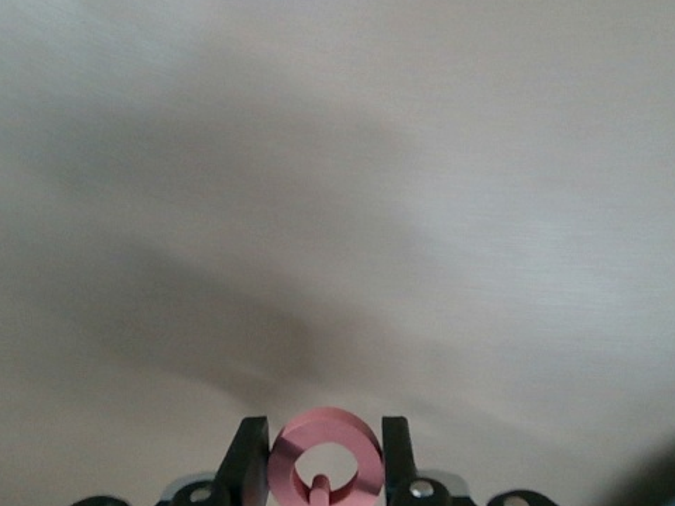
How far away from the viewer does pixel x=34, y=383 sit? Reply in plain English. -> The camera is 8.4 inches from pixel x=34, y=383.
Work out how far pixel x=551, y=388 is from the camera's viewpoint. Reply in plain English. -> 8.3 inches or so.
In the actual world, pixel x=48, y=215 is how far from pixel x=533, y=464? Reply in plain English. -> It comes to 8.3 inches.
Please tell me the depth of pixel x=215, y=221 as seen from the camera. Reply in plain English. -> Its depth is about 8.1 inches.
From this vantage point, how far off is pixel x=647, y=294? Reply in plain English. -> Somewhere near 8.1 inches.
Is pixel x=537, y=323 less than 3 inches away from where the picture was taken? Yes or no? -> No
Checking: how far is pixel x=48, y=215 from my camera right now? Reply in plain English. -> It's 8.1 inches away.
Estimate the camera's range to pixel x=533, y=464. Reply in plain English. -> The camera is 8.4 inches from pixel x=533, y=464.
